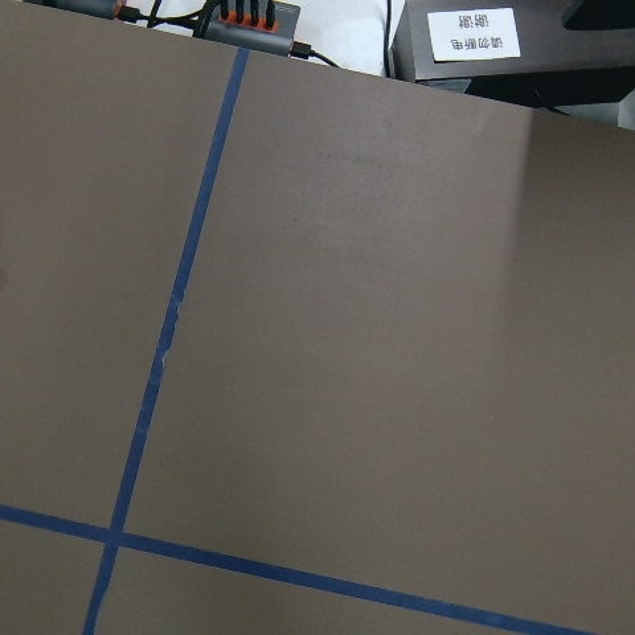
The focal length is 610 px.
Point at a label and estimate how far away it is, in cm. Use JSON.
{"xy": [475, 33], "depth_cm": 55.6}
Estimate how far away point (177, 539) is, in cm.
44.4
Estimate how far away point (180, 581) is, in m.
0.44
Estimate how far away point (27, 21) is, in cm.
51.1
